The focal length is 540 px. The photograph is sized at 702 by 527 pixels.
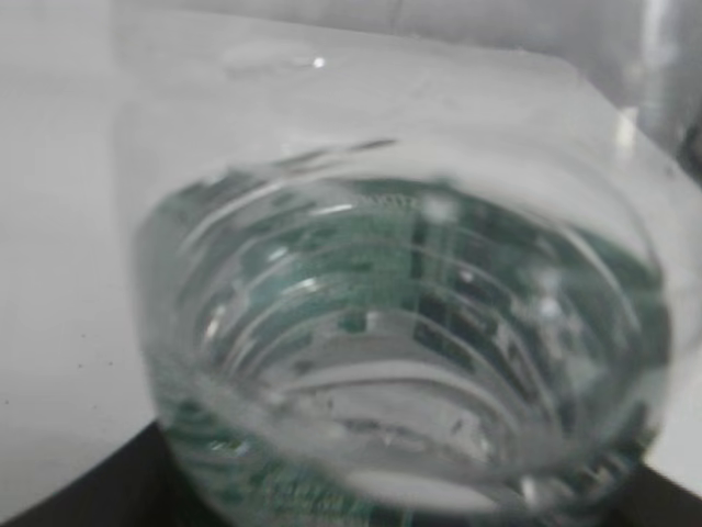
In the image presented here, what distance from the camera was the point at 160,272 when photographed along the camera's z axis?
0.207 meters

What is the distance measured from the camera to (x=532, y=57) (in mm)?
598

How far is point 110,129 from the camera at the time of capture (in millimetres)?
307

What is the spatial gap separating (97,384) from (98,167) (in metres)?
0.142

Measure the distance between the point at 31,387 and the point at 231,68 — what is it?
32.9cm

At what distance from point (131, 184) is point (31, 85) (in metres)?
0.147

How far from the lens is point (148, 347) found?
174 mm

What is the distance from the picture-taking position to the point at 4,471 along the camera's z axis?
13.3 centimetres

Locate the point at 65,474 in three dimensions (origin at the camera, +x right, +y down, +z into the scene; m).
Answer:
(-0.070, 0.056, 0.134)

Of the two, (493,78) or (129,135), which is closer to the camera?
(129,135)

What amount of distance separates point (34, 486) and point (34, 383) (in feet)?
0.114

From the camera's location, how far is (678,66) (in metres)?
0.552

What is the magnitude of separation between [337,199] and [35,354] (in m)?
0.149

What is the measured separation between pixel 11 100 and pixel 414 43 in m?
0.400

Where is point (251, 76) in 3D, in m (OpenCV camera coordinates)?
(-0.077, -0.131, 0.420)

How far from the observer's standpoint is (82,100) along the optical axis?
33.3cm

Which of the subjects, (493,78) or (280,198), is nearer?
(280,198)

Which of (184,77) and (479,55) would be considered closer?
(184,77)

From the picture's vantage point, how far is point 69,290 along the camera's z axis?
0.627ft

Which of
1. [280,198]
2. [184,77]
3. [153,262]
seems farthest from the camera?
[184,77]

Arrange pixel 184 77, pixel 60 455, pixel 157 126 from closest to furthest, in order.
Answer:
pixel 60 455 → pixel 157 126 → pixel 184 77

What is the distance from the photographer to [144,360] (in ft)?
0.553

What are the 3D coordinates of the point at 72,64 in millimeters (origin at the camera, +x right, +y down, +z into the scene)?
(-197, -128, 386)
